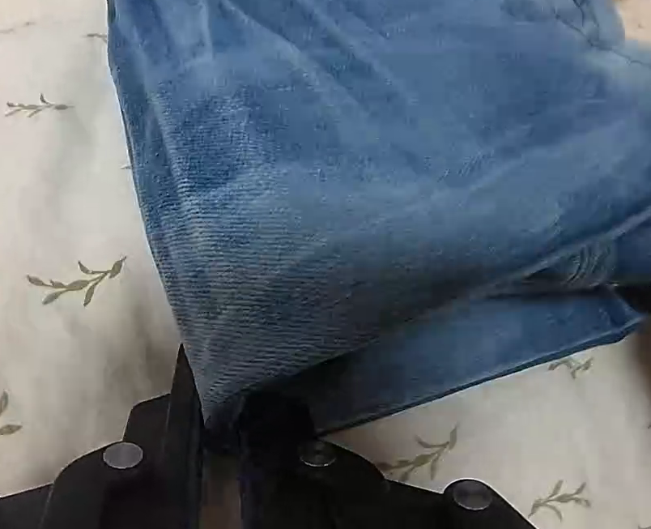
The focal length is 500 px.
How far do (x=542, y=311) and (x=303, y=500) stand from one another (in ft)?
0.353

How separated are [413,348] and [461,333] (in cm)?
1.7

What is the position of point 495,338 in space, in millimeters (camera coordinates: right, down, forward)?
(52, 22, 144)

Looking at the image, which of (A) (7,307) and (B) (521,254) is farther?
(A) (7,307)

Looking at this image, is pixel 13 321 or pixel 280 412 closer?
pixel 280 412

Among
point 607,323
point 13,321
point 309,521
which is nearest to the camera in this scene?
point 309,521

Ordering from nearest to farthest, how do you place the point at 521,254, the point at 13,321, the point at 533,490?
the point at 521,254 → the point at 13,321 → the point at 533,490

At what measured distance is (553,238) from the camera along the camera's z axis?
96mm

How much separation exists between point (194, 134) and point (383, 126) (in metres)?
0.039

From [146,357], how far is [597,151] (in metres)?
0.125

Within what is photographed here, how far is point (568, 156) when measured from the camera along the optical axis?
0.102 meters

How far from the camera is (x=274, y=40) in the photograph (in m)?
0.108

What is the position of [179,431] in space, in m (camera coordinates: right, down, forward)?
(-0.025, 0.031, 0.086)

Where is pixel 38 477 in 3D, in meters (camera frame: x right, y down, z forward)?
(-0.067, 0.054, 0.101)

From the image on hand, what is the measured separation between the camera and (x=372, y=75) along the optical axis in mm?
107

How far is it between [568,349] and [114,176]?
6.42 inches

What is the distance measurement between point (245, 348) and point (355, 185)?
0.035m

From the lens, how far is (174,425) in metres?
0.087

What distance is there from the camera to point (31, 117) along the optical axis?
0.518 feet

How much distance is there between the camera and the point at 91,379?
0.389 ft

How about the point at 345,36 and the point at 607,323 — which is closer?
the point at 345,36

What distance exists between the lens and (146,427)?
0.282 feet

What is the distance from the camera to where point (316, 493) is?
3.05 inches
